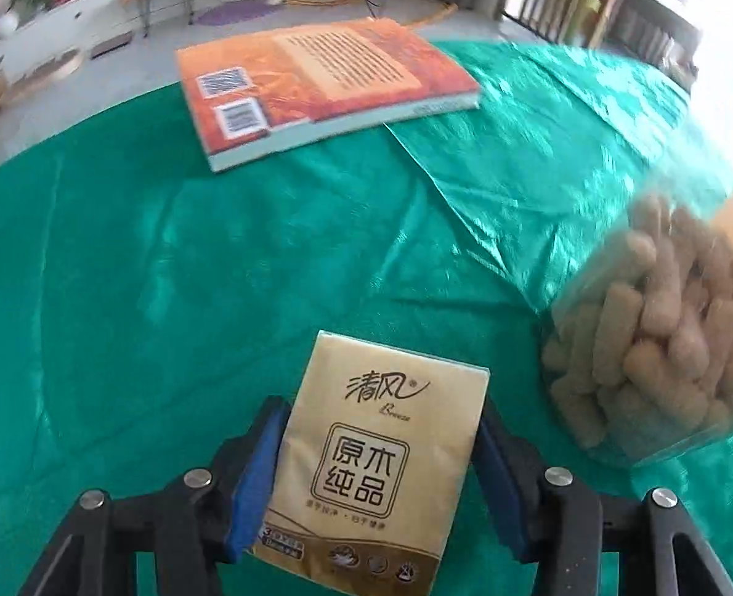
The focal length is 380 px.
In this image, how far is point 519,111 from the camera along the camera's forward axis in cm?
30.2

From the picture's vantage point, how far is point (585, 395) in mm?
144

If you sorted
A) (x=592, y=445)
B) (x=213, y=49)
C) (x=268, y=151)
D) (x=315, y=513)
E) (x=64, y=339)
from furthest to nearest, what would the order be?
(x=213, y=49), (x=268, y=151), (x=64, y=339), (x=592, y=445), (x=315, y=513)

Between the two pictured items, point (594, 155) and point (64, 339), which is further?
point (594, 155)

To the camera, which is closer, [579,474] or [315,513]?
[315,513]

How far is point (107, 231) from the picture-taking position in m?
0.202

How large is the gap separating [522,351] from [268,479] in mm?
138

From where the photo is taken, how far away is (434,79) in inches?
10.63

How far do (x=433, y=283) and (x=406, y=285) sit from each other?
0.014 metres

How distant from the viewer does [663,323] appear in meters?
0.106

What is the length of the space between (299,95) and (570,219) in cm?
20.7

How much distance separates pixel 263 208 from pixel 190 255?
5.1cm

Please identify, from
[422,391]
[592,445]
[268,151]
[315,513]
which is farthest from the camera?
[268,151]

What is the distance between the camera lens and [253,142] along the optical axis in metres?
0.218

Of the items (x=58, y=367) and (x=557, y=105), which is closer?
(x=58, y=367)

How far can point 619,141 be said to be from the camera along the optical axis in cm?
30.6

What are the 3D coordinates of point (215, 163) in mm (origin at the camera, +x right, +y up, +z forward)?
(-95, 85, 216)

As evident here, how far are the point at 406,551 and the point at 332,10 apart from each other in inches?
99.17

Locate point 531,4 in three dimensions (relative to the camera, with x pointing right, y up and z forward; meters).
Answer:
(1.100, 2.020, 1.822)

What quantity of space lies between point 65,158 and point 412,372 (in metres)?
0.336

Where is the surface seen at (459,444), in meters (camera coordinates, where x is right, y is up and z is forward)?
(0.026, -0.042, 0.100)

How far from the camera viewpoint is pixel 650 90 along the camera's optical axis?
0.435 metres

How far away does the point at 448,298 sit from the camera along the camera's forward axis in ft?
0.622
